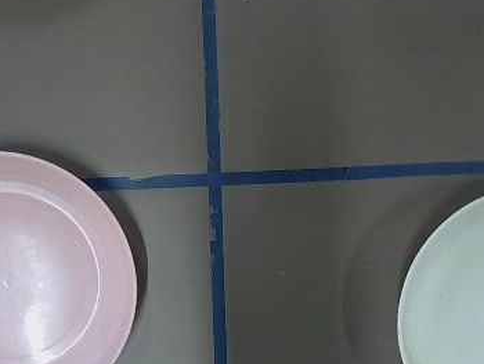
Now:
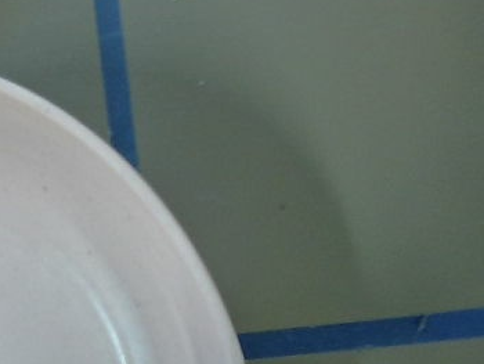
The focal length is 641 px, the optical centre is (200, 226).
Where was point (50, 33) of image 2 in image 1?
[160, 18]
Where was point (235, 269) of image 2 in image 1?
[243, 145]
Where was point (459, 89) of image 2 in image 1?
[350, 72]
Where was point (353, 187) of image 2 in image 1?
[300, 112]
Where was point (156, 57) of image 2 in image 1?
[214, 38]
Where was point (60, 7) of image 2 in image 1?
[167, 5]
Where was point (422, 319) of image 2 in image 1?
[324, 173]
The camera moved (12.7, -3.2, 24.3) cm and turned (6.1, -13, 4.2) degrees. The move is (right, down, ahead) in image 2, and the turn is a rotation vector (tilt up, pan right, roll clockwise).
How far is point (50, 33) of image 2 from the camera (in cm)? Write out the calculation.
Same point in image 1: (160, 18)
Lens distortion: small
With the camera's turn undone = (160, 18) rotated by (-6.1, 13, -4.2) degrees = (293, 88)
Parallax in x = 293 − 50 = 243 px
Pixels from centre = 293 − 200 = 93 px
Depth = (focal length × move right − pixels from centre × move ahead) ÷ parallax = (641 × 12.7 − 93 × 24.3) ÷ 243 = (8140.7 − 2259.9) ÷ 243 = 5880.8 ÷ 243 = 24.2 cm
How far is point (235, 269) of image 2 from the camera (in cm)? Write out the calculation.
Same point in image 1: (243, 145)
Lens distortion: small
With the camera's turn undone = (243, 145) rotated by (-6.1, 13, -4.2) degrees = (389, 203)
Parallax in x = 389 − 235 = 154 px
Pixels from centre = 389 − 200 = 189 px
Depth = (focal length × move right − pixels from centre × move ahead) ÷ parallax = (641 × 12.7 − 189 × 24.3) ÷ 154 = (8140.7 − 4592.7) ÷ 154 = 3548 ÷ 154 = 23.0 cm
